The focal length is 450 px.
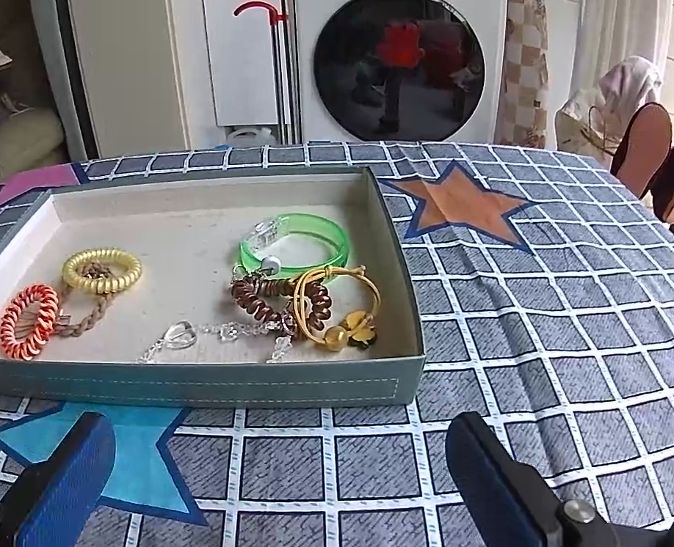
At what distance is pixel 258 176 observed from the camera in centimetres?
36.1

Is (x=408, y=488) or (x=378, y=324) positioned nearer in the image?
(x=408, y=488)

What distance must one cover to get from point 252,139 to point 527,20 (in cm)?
95.0

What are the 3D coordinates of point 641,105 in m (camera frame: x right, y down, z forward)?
(0.686, -0.374, 0.784)

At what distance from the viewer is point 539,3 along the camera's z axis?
43.17 inches

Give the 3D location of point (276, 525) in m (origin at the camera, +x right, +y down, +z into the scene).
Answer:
(-0.023, 0.106, 0.167)

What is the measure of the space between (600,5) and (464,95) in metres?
0.514

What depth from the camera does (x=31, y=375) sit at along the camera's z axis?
0.628ft

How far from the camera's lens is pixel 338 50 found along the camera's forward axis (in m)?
1.155

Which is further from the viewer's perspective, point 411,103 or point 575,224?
point 411,103

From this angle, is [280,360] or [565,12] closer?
[280,360]

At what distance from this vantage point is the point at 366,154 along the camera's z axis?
0.469m

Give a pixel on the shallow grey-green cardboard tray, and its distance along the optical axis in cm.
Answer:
(173, 383), 19.9 cm

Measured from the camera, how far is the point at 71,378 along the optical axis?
19.4 cm

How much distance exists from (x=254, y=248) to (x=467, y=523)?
22.3cm

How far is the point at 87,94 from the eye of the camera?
0.953 metres

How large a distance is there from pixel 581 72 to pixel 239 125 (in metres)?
1.048

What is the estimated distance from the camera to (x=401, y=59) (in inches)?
45.78

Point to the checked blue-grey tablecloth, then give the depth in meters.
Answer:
[548,353], 0.244 meters
